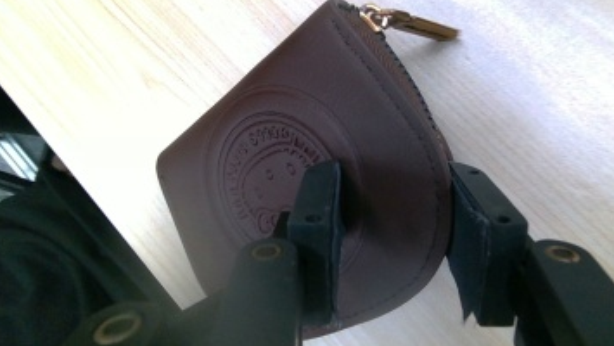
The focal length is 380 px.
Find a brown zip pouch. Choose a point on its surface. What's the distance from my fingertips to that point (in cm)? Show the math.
Where the fingertips would meet: at (387, 191), depth ≈ 11.2 cm
Brown zip pouch: at (326, 104), depth ≈ 11.6 cm
Forward = object depth - fingertip depth = 11.6 - 11.2 = 0.4 cm
Right of the fingertips ≈ -1.8 cm
Down from the fingertips ≈ -2.6 cm
Total distance = √(forward² + right² + down²) = √(0.4² + (-1.8)² + (-2.6)²) = 3.2 cm
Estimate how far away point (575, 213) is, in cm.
12.3
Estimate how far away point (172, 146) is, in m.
0.14
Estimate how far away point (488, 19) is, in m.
0.12
